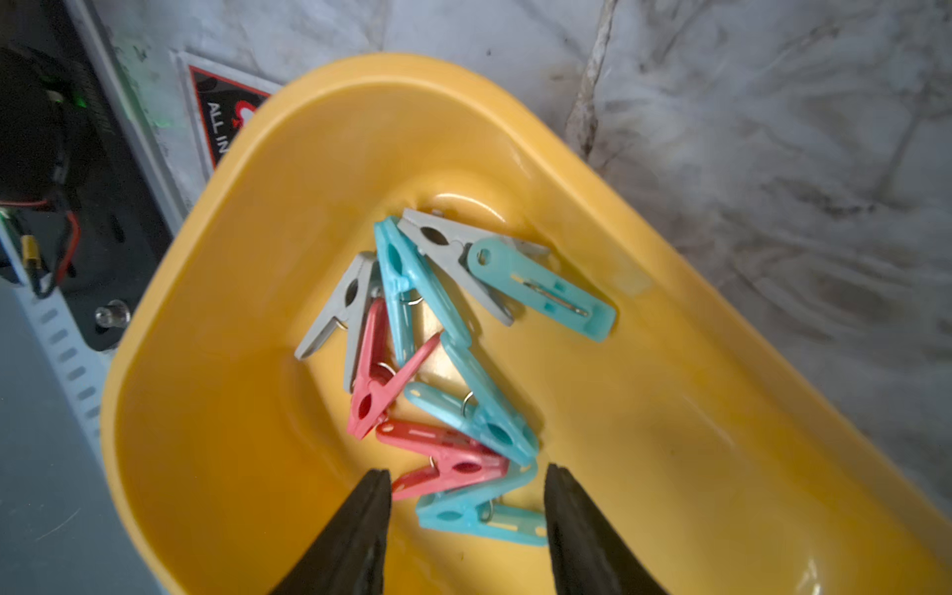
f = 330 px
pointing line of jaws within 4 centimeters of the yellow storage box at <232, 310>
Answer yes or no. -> no
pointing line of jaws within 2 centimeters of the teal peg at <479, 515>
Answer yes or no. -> no
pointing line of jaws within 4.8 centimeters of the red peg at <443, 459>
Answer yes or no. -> yes
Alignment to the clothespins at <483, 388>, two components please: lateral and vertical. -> Needs 0.5 centimeters right and 0.1 centimeters up to point at the clothespins at <483, 388>.
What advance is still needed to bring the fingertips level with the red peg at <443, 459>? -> That'd be 3.0 centimeters.
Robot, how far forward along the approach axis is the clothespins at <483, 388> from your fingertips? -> It's 3.7 centimeters.
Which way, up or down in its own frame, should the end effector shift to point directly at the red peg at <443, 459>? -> In the gripper's frame, the vertical direction toward the red peg at <443, 459> is down.
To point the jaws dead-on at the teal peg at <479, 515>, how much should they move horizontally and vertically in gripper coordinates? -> The sideways and vertical offset from the gripper's axis to the teal peg at <479, 515> is 0.3 centimeters right and 4.9 centimeters down.
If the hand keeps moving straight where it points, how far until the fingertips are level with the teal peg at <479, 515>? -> 2.2 centimeters forward.
